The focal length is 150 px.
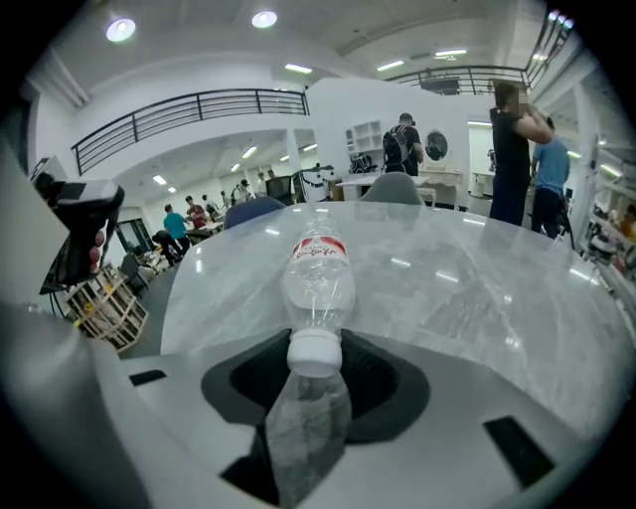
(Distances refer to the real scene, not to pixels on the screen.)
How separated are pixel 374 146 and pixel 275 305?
384.7 cm

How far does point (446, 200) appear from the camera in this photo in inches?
88.75

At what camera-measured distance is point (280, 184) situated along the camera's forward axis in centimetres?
230.1

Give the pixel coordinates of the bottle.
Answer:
(319, 267)

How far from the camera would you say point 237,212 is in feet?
2.297

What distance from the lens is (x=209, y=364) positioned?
0.115 metres

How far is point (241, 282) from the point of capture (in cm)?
23.3

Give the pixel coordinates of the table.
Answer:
(477,273)

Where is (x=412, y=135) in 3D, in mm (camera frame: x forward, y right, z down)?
(1329, 1159, -1485)

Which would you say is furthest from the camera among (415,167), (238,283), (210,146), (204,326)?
(210,146)

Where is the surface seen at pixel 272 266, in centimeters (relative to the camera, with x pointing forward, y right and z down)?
(26.1, -7.9, 1.5)

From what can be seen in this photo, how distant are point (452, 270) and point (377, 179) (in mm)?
973

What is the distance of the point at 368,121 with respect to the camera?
2524mm

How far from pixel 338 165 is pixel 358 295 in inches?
173.10

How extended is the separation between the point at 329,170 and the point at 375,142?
1.414m

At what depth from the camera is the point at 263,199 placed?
791 mm

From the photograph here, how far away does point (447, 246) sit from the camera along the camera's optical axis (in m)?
0.209

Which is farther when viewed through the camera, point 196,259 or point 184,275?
point 196,259

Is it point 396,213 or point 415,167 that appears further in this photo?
point 415,167
